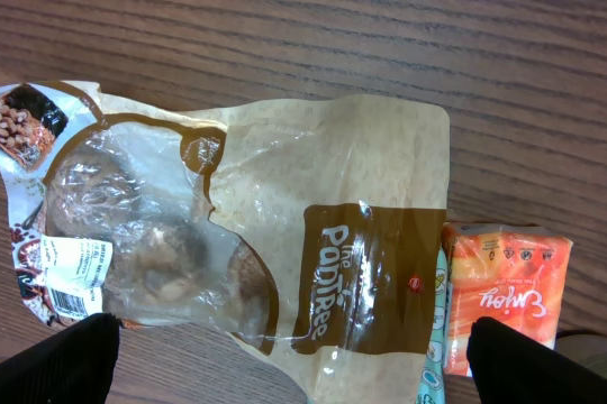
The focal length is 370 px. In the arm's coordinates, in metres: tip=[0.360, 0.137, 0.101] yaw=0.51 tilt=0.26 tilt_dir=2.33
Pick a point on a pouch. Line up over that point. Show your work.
Pouch: pixel (265, 213)
Spot straight below the gripper: (305, 258)
Gap right in the image ≈ -0.017 m
Gap up in the image ≈ 0.016 m
Image right, in the arm's axes = (cos(yaw), sin(yaw)) = (cos(0.51), sin(0.51)) = (0.873, 0.488)
Image up, in the arm's axes = (-sin(yaw), cos(yaw)) = (-0.488, 0.873)
Move = gap right · image right + gap up · image up = -0.017 · (0.873, 0.488) + 0.016 · (-0.488, 0.873) = (-0.023, 0.006) m
Goal = tip + move = (0.360, 0.137) + (-0.023, 0.006) = (0.337, 0.143) m
Distance to move = √((-0.023)² + 0.006²) = 0.024 m
Lined up before the move (within 0.02 m)? 0.024 ≥ 0.02, so no
